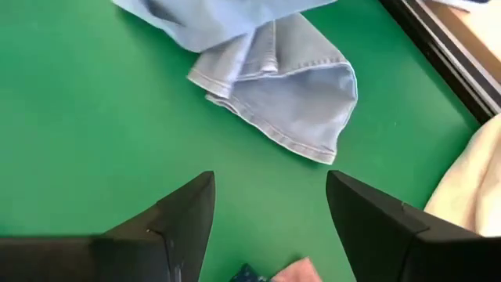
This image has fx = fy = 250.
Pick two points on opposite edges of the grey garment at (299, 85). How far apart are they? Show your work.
Real size ≈ 21.5 cm
Opposite edges: (229, 41), (349, 116)
Size in the image = √((349 - 229)² + (116 - 41)²) = 142 px
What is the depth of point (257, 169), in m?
0.380
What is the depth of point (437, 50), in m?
0.463
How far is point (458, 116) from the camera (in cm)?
44.6
